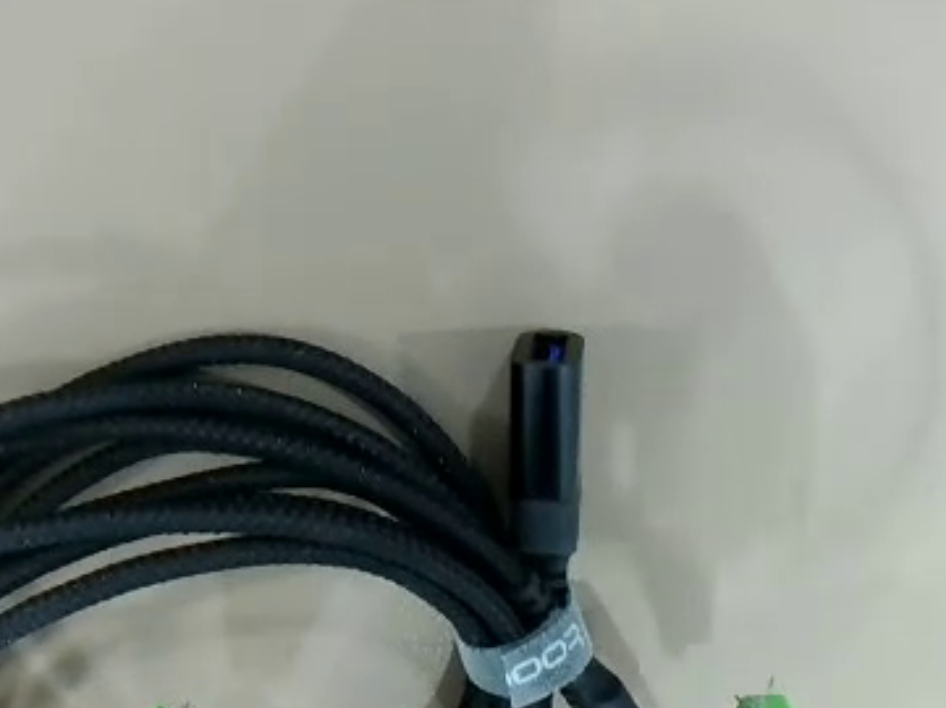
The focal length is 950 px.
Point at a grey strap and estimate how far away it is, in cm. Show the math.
Location: (525, 659)
Opposite edges: (473, 681), (590, 640)
Span in pixels = √((590 - 473)² + (681 - 640)²) = 124 px
Real span ≈ 1.9 cm
Distance = focal length × real span / span in pixels = 950 × 1.9 / 124 = 14.6 cm
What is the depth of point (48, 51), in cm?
11.8
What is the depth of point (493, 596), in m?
0.137
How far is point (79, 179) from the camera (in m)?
0.126
